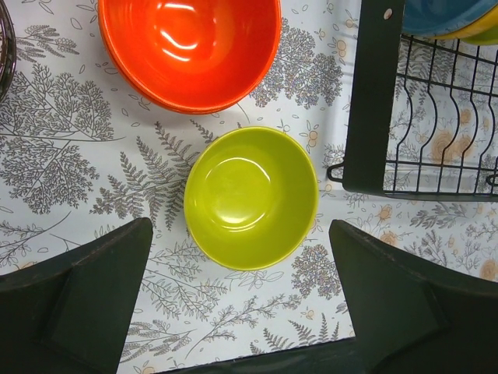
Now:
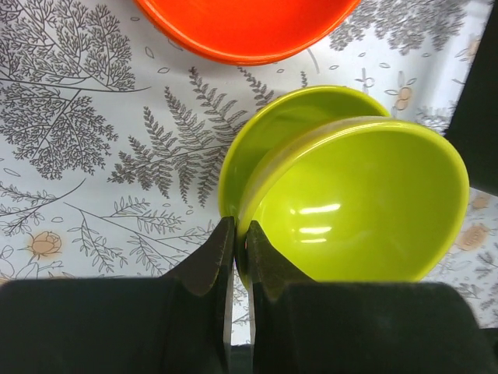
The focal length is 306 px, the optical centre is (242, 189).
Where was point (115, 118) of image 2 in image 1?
[97, 161]
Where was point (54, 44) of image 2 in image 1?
[52, 107]
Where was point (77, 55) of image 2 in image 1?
[69, 115]
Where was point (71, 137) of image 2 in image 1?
[60, 178]
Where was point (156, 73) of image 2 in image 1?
[130, 127]
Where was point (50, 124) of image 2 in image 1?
[44, 168]
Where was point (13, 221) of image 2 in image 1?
[2, 254]
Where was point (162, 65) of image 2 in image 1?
[134, 120]
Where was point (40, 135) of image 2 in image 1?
[34, 177]
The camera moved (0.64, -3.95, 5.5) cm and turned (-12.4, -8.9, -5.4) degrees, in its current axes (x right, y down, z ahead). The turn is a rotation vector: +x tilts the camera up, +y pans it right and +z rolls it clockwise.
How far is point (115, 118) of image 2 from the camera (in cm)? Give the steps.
Match in image 1: (97, 161)
Lens distortion: small
Without the rotation = (97, 161) rotated by (12.4, 8.9, 5.4) degrees = (153, 84)
Shift in x = 153 - 115 = 38 px
Pixels from centre = 153 - 242 = -89 px
Depth = (focal length * move right - pixels from centre * move ahead) / shift = (306 * 0.64 - (-89) * 5.5) / 38 = (195.84 - (-489.5)) / 38 = 685.34 / 38 = 18.0 cm
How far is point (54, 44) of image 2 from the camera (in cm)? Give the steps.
Match in image 1: (52, 107)
Lens distortion: small
Without the rotation = (52, 107) rotated by (12.4, 8.9, 5.4) degrees = (111, 24)
Shift in x = 111 - 54 = 57 px
Pixels from centre = 111 - 242 = -131 px
Depth = (focal length * move right - pixels from centre * move ahead) / shift = (306 * 0.64 - (-131) * 5.5) / 57 = (195.84 - (-720.5)) / 57 = 916.34 / 57 = 16.1 cm
